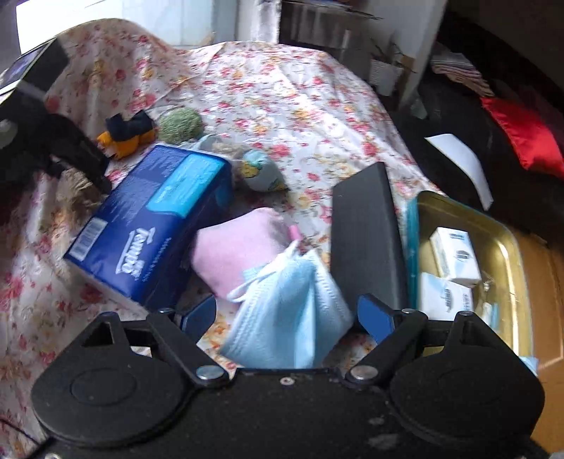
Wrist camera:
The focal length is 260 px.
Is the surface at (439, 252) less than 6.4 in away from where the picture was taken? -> no
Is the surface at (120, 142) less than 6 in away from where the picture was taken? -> no
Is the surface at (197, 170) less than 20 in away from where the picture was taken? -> yes
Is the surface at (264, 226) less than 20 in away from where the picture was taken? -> yes
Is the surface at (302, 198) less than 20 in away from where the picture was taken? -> yes
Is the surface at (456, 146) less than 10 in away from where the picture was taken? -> no
